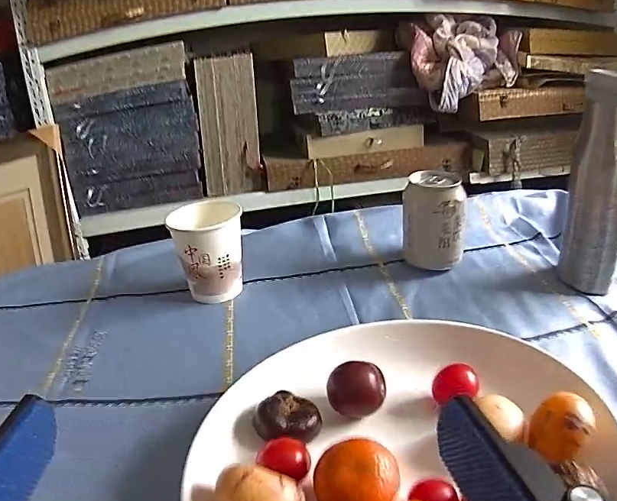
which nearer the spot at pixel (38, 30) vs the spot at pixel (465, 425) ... the spot at pixel (465, 425)
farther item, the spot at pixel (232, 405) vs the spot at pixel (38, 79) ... the spot at pixel (38, 79)
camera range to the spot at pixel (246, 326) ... 16.2 inches
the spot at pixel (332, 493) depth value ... 8.3 inches
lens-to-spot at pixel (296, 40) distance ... 48.9 inches
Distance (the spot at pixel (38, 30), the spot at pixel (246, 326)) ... 43.1 inches
